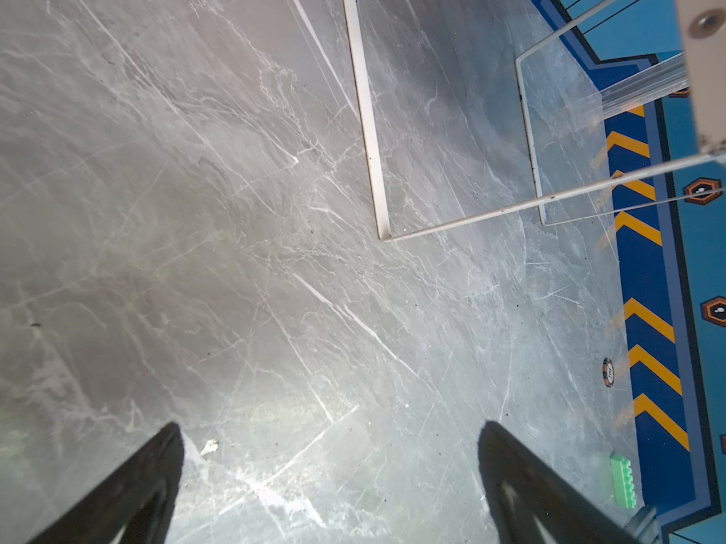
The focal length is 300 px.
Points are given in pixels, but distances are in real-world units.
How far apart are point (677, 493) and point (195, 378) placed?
0.81m

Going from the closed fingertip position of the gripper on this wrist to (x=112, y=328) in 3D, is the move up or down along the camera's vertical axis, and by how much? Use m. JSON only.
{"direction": "up", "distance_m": 0.026}

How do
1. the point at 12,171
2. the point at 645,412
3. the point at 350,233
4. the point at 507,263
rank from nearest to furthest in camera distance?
the point at 12,171, the point at 350,233, the point at 507,263, the point at 645,412

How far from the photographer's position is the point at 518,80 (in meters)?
0.41

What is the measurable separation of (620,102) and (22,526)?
97.1 cm

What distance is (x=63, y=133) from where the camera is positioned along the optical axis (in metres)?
0.12

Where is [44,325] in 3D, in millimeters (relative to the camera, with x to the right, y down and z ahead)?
(-124, 19, 107)

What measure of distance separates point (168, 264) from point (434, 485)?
23.8 cm

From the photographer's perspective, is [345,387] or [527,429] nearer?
[345,387]

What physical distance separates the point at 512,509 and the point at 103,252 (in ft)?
0.56

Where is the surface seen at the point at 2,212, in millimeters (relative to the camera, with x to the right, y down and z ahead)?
(-136, -21, 102)

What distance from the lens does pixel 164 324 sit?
0.13 metres

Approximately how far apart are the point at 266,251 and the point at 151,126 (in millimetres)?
78

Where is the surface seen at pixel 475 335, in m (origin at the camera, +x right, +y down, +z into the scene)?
(0.103, 0.055, 0.295)

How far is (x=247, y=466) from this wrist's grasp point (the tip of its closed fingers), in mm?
88

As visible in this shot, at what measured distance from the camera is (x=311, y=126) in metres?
0.20

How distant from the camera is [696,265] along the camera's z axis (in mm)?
596

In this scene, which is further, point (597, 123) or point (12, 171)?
point (597, 123)

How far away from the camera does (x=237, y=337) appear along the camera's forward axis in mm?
155

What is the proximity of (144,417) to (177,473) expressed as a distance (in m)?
0.06

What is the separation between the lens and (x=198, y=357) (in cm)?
14.2

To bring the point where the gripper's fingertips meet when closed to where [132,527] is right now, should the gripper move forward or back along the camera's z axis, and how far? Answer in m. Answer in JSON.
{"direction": "back", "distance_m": 0.025}

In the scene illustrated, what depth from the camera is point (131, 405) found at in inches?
4.85

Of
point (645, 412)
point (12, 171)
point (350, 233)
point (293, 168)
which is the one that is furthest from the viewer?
point (645, 412)

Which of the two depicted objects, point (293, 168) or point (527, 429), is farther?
point (527, 429)

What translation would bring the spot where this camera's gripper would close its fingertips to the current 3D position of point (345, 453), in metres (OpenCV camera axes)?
(-0.002, 0.057, 0.097)

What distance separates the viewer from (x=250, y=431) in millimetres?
155
